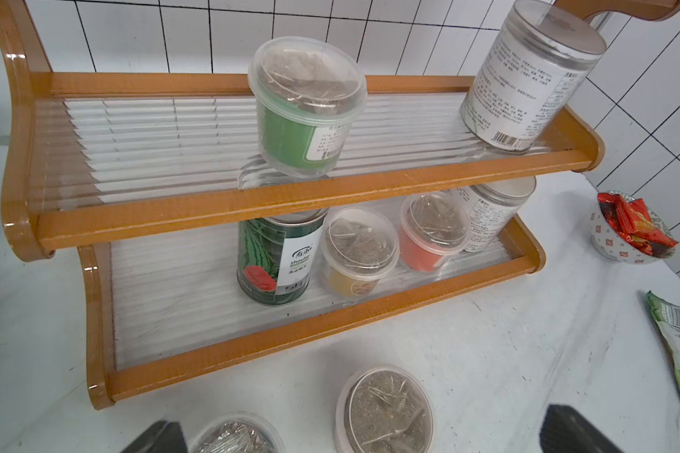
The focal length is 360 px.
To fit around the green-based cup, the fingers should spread 6.8 cm.
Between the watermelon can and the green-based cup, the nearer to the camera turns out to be the green-based cup.
